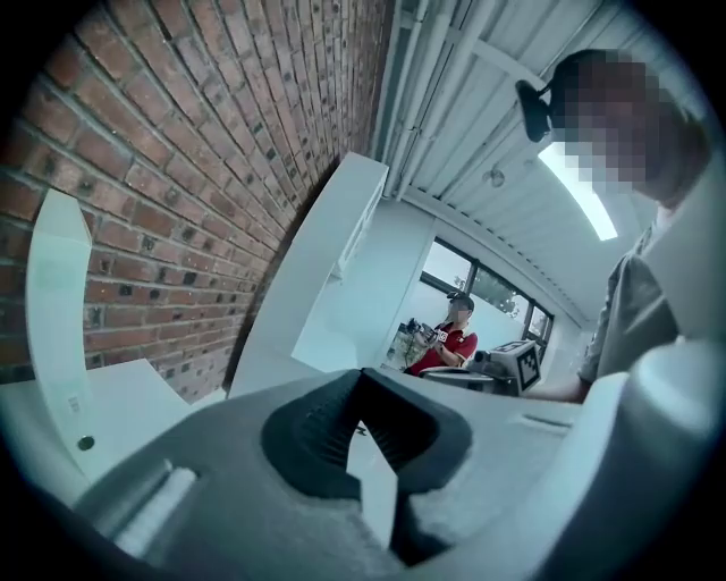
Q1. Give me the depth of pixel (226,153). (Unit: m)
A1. Estimated at 0.302 metres.

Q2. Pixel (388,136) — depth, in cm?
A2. Depth: 118.9 centimetres.

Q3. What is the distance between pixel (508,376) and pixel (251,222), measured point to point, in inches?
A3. That's roughly 31.8 inches.

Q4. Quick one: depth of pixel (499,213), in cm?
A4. That's 179.8 centimetres.

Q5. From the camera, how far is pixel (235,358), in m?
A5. About 0.804 metres.

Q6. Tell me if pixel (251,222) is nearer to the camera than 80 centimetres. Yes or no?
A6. yes

